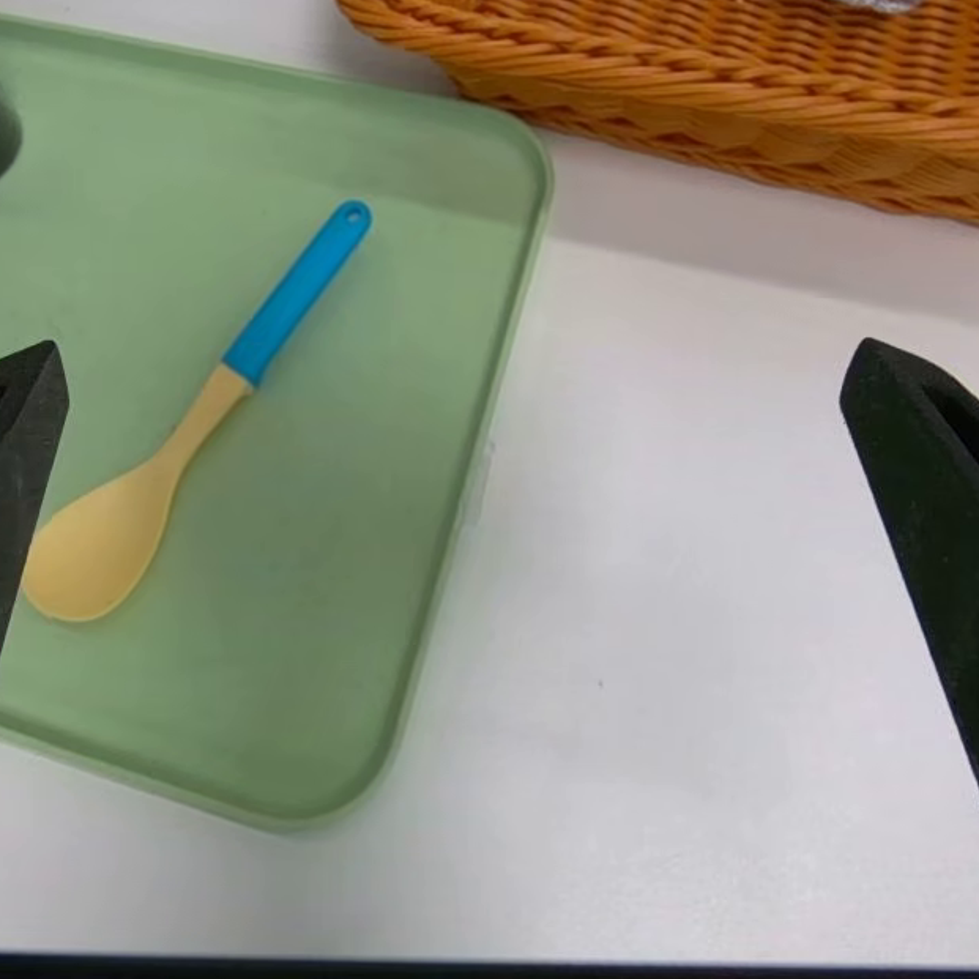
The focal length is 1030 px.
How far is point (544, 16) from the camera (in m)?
0.403
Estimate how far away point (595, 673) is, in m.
0.327
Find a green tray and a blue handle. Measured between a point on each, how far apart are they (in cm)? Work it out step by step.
Green tray: pixel (224, 692), depth ≈ 33.4 cm
Blue handle: pixel (246, 358), depth ≈ 36.0 cm
Offset across the image ≈ 11.1 cm
Depth offset = 36.0 - 33.4 = 2.6 cm
Distance = √(offset across the image² + depth offset²) = √(11.1² + 2.6²) = 11.4 cm
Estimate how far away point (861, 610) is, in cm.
32.6
